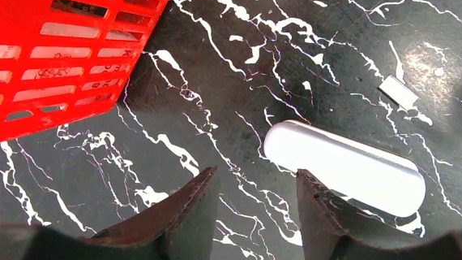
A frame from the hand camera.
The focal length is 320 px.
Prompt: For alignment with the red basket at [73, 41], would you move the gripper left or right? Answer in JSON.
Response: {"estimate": "left"}

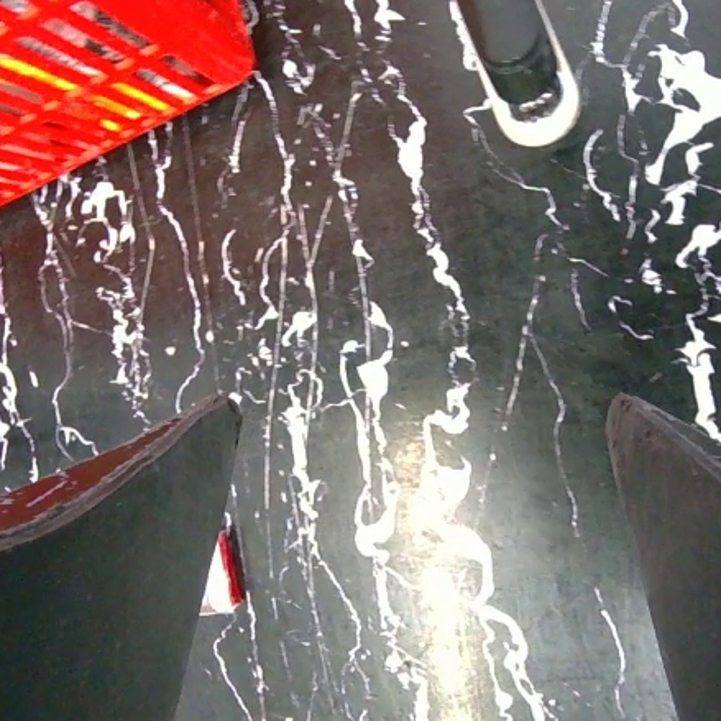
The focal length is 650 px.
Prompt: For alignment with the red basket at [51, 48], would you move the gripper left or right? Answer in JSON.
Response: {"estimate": "left"}

